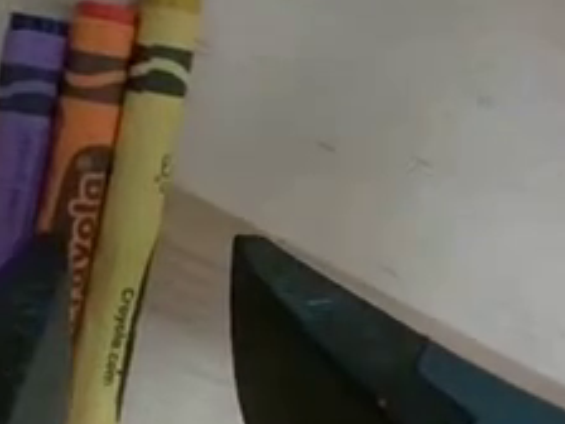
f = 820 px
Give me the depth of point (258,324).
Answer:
~96 mm
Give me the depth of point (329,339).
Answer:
~80 mm
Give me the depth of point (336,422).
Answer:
~78 mm
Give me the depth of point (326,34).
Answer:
~121 mm
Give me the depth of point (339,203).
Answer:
~127 mm
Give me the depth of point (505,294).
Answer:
~138 mm
